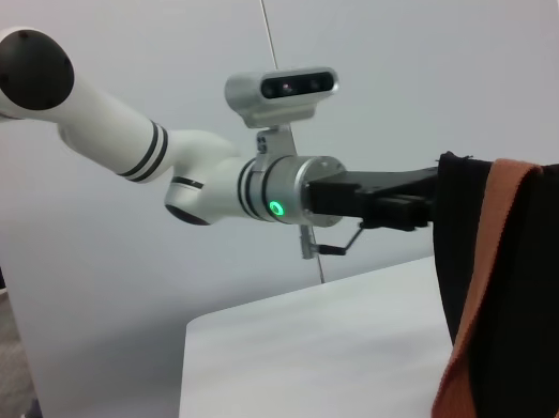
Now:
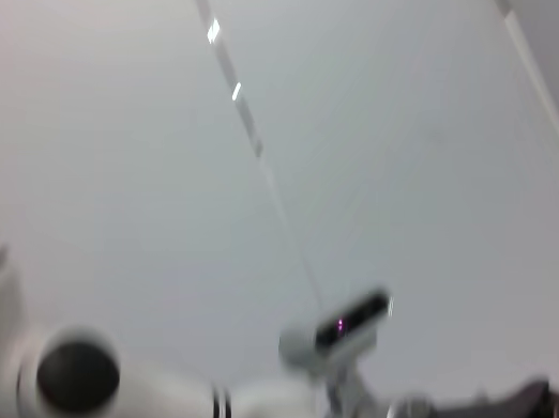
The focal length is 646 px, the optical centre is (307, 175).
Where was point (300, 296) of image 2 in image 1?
[260, 62]
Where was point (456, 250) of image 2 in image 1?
[421, 51]
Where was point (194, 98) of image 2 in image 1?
out of view
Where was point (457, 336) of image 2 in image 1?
[400, 131]
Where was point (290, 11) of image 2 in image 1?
out of view
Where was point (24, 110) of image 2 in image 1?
out of view
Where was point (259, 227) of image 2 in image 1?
out of view
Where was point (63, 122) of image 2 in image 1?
out of view
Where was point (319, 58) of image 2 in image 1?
out of view
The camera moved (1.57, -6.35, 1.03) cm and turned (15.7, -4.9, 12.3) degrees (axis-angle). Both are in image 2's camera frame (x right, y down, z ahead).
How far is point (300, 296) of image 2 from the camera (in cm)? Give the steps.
Same point in image 1: (260, 62)
Lens distortion: small
With the camera's turn undone = (260, 62) rotated by (-15.7, 4.9, -12.3) degrees = (312, 246)
Disparity in y = 246 - 296 = -50 px
Pixels from centre = 246 - 175 = 71 px
Depth = (focal length * move down - pixels from centre * move ahead) / disparity = (646 * (-6.35) - 71 * 1.03) / (-50) = (-4102.1 - 73.13) / (-50) = -4175.23 / (-50) = 83.5 cm
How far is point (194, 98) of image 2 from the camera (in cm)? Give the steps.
Same point in image 1: out of view, so can't triangulate
Estimated depth ~ 87.3 cm
